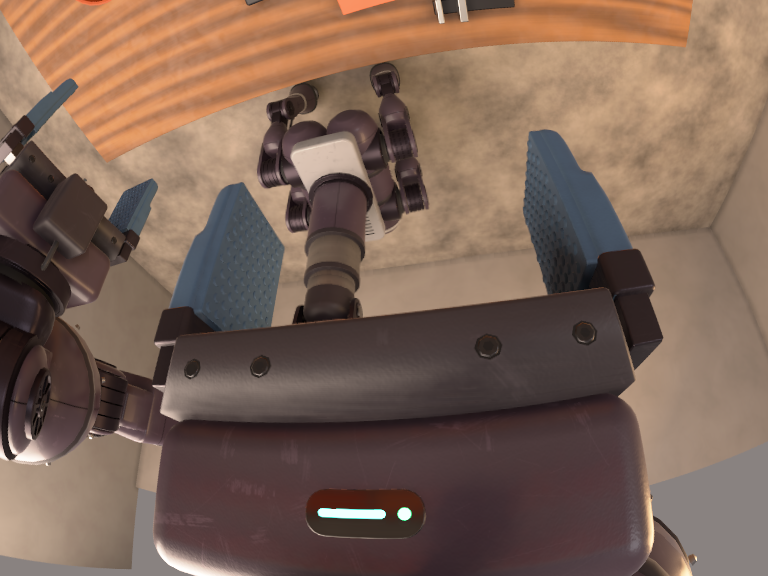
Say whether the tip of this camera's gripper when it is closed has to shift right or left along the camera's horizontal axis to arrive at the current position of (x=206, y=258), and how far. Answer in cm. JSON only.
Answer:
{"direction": "left", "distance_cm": 5.4}

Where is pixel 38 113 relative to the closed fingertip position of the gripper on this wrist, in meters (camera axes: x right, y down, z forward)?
(-0.207, -0.071, 0.011)

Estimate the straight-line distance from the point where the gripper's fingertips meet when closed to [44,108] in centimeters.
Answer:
22.1

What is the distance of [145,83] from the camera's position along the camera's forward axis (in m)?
0.585

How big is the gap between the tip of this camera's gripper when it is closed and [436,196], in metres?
1.840

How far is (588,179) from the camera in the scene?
0.087 meters

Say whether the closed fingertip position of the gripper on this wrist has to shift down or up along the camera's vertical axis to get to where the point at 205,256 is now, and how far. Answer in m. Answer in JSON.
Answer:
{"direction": "down", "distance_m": 0.024}

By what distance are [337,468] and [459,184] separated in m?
1.890

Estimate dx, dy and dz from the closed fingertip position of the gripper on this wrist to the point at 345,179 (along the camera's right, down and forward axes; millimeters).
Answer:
(-112, -278, 917)

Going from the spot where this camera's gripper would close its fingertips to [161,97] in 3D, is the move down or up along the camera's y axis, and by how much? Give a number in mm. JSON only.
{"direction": "up", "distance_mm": 365}

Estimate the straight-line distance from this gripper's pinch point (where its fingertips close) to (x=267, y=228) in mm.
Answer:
47

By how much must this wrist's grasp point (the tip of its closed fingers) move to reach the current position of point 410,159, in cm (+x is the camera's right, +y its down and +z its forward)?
(8.8, -40.5, 110.2)

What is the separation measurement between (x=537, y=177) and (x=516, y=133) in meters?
1.688

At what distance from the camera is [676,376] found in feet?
5.094

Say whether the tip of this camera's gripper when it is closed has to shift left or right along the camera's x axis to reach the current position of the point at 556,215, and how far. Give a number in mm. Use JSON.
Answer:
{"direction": "right", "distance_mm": 43}

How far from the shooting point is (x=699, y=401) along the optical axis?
1.437 metres

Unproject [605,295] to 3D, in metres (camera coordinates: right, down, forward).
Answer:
(0.041, 0.001, 0.062)

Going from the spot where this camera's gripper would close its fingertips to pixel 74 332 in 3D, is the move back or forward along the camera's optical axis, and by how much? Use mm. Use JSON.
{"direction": "forward", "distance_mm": 92}

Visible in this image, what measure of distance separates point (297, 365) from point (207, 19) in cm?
71.9

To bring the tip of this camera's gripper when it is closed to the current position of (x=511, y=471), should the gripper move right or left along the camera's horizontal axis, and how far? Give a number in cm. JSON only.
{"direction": "right", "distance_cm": 1.7}
